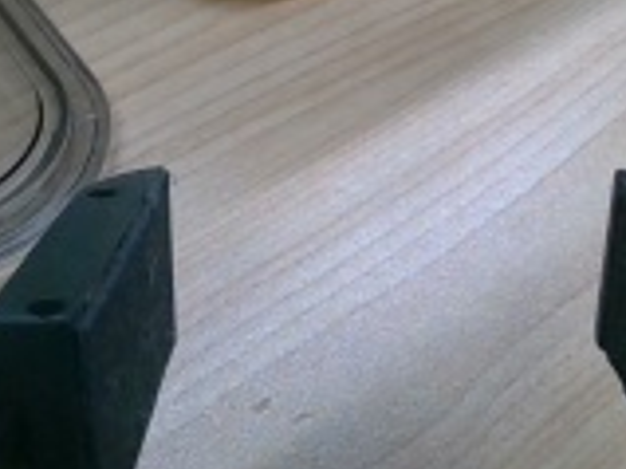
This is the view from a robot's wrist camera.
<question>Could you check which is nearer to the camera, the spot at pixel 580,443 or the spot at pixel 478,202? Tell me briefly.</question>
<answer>The spot at pixel 580,443, I think.</answer>
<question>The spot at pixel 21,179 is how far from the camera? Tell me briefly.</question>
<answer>About 14.9 cm.</answer>
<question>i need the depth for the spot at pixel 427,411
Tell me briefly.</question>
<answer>About 13.1 cm from the camera.</answer>
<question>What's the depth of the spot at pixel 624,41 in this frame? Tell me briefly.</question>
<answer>It's 17.9 cm away.</answer>
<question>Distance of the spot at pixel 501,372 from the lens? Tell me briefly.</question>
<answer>I'd estimate 13.5 cm.</answer>
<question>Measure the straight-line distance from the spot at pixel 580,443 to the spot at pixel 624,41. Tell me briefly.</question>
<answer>9.2 cm</answer>
